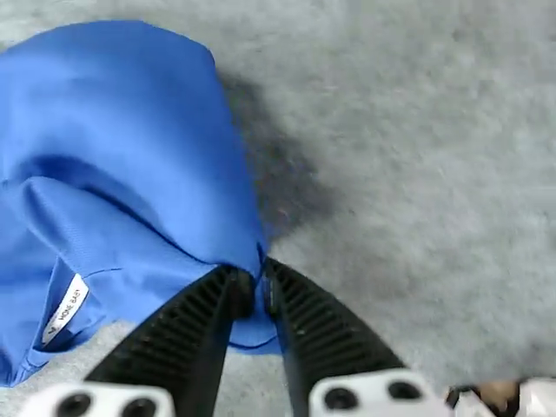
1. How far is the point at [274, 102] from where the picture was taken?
24.0 cm.
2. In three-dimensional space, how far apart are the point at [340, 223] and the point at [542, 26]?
17.0 cm.
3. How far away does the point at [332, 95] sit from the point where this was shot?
24.1 cm.
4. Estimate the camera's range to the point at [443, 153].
25.0 cm.
